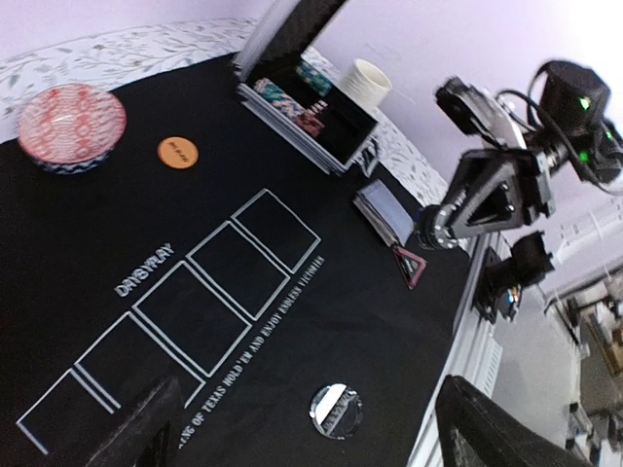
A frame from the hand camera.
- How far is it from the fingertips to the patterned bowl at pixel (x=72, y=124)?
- 38.1 cm
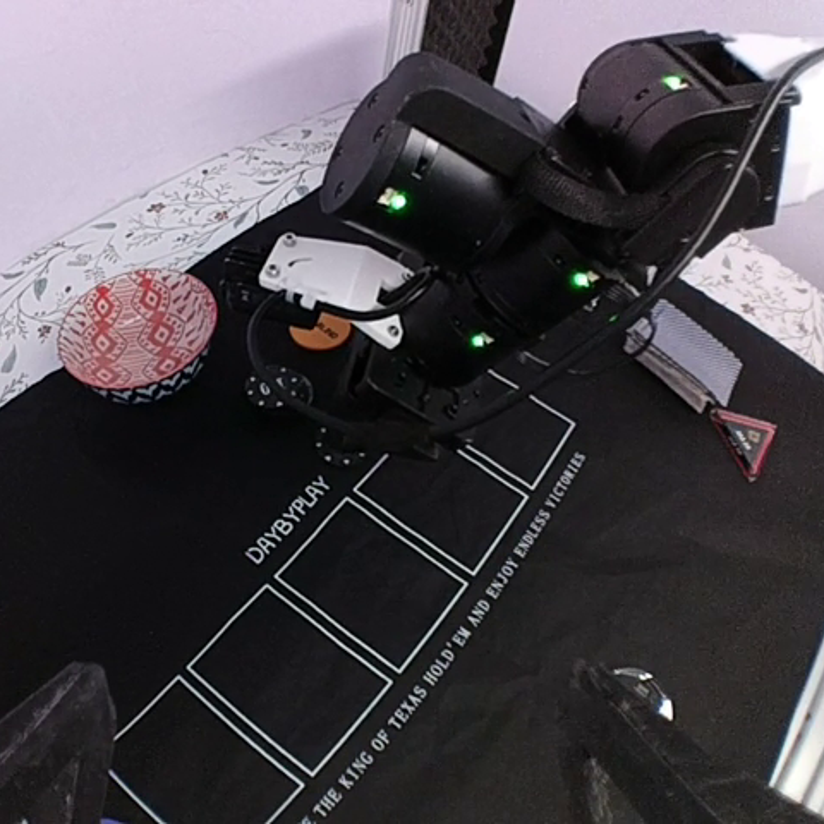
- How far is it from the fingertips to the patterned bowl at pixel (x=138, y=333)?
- 39.4 cm
